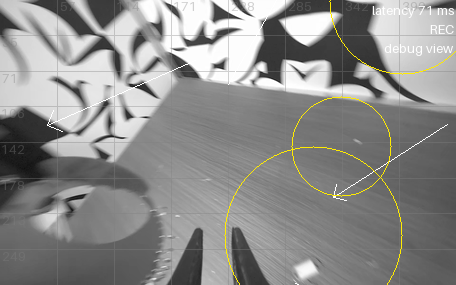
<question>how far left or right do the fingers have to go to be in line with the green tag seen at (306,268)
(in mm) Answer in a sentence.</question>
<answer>The left-right offset of the green tag seen at (306,268) with respect to the end effector is 156 mm to the right.</answer>
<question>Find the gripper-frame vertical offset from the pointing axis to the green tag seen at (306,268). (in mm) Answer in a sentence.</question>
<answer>The TCP, moving up or down in the tool frame to center on the green tag seen at (306,268), needs to go 215 mm down.</answer>
